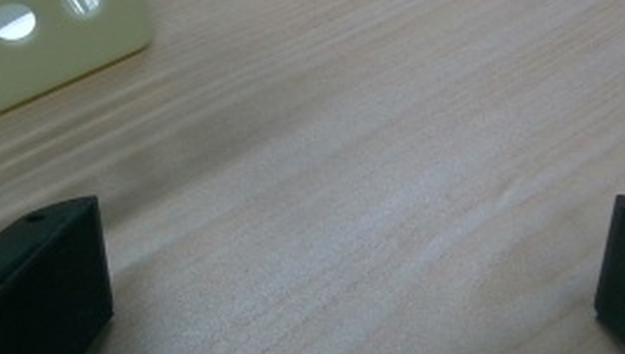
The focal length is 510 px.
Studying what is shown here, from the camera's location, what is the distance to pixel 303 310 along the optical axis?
0.096 meters

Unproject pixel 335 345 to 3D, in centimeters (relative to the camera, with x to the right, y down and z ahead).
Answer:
(0.4, 3.1, 9.2)

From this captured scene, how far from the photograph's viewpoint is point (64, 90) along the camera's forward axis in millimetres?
124

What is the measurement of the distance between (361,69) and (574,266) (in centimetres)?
6.7

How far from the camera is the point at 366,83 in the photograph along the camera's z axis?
12.7 centimetres

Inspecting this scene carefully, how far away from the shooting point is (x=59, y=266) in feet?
0.227

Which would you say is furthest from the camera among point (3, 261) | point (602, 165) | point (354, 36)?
point (354, 36)

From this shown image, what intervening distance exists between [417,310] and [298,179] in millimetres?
37

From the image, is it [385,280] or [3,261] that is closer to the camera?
[3,261]

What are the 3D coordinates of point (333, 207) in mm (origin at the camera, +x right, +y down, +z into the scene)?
(4, 6, 108)

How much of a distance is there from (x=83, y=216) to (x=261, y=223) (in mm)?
38

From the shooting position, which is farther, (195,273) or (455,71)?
(455,71)

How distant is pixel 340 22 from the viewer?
5.49 inches

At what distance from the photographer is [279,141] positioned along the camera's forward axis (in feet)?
0.383

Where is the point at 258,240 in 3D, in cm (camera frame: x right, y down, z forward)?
(-1.1, 1.3, 10.3)

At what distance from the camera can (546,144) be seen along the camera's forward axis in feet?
0.385

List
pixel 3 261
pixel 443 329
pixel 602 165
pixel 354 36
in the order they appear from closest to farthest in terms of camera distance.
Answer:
pixel 3 261 < pixel 443 329 < pixel 602 165 < pixel 354 36

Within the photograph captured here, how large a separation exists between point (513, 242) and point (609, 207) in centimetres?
2.4

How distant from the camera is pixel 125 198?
108mm

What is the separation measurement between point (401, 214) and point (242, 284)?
0.036m

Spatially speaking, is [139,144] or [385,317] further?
[139,144]

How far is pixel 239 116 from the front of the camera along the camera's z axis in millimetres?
121

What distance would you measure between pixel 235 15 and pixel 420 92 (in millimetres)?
55
